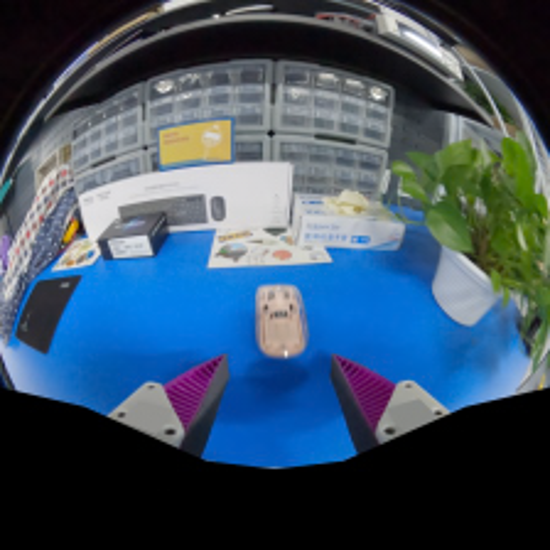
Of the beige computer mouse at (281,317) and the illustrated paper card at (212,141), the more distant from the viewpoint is the illustrated paper card.
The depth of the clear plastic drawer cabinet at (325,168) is 44 centimeters.
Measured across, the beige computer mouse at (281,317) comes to 6 centimeters.
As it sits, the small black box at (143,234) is 6 centimeters tall.
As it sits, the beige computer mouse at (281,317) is 2 centimeters tall.
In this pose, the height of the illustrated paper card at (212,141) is 23 centimeters.
